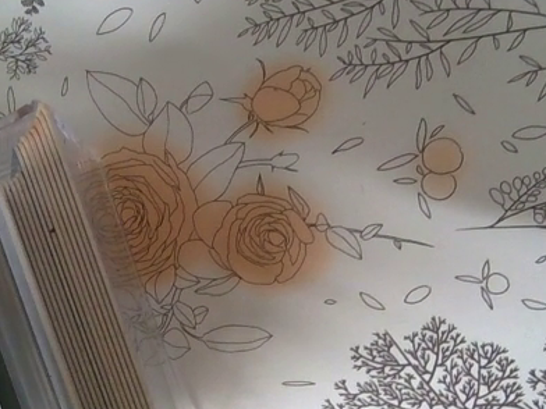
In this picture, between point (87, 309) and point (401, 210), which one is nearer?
point (87, 309)

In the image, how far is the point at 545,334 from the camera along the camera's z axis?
0.488 feet

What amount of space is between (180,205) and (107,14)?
0.198ft

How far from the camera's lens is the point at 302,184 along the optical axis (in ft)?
0.510

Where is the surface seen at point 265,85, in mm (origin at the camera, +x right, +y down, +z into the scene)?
(-3, -33, 156)

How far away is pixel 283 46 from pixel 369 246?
0.060 m

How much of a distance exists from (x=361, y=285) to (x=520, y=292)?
0.134ft

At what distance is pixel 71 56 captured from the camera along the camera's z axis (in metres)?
0.163

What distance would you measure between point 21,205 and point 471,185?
11.3 centimetres

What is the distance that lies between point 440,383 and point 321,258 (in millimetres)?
48

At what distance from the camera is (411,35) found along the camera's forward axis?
0.495 ft

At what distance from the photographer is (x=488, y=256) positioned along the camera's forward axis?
150 mm

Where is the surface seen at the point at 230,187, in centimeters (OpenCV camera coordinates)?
(-1.3, -0.5, 15.8)

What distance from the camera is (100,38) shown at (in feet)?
0.530

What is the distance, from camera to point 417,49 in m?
0.151

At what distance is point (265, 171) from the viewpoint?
157 millimetres

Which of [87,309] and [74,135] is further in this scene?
[74,135]

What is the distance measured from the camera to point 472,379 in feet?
0.496

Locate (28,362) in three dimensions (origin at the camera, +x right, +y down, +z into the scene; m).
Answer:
(-0.046, 0.030, 0.096)

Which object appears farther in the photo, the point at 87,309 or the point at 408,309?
the point at 408,309

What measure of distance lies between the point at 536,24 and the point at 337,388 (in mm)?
109
